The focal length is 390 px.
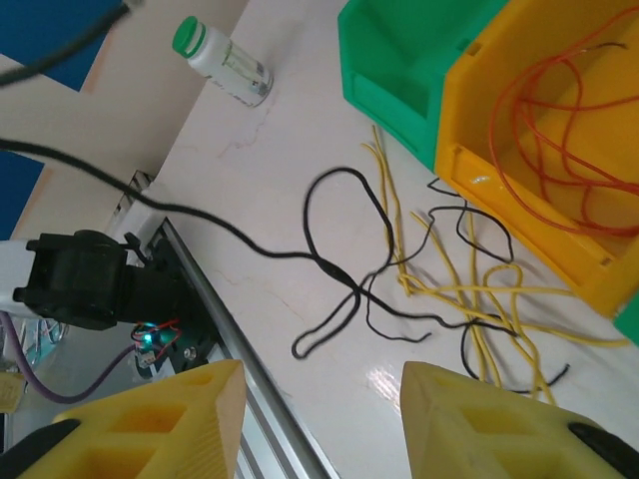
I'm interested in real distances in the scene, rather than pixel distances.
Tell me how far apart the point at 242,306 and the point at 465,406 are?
330 mm

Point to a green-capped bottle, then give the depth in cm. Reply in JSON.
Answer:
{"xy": [222, 62], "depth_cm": 41.2}

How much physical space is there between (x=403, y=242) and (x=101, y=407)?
237 millimetres

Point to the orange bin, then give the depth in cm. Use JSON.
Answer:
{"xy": [479, 171], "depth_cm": 20.7}

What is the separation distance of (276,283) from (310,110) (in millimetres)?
179

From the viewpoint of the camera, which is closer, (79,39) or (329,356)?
(329,356)

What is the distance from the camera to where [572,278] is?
0.176 metres

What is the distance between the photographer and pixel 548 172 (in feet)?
0.732

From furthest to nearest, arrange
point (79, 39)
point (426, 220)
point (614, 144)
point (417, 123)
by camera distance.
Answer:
point (79, 39)
point (426, 220)
point (417, 123)
point (614, 144)

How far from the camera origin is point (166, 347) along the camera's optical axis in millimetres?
432

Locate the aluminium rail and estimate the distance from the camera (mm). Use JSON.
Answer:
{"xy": [235, 345], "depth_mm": 376}

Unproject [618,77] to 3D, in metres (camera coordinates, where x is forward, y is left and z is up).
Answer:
(0.212, -0.164, 0.089)

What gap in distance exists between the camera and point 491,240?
0.240 meters

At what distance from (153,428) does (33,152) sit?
0.662 metres

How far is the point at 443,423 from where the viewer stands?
0.065 m

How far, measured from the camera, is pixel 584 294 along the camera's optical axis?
171 millimetres

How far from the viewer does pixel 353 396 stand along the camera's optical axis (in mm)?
273

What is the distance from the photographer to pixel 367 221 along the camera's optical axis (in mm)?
308

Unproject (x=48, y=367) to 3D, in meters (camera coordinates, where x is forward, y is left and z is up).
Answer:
(0.690, 0.478, -0.228)

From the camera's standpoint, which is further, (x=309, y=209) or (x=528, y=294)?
(x=309, y=209)
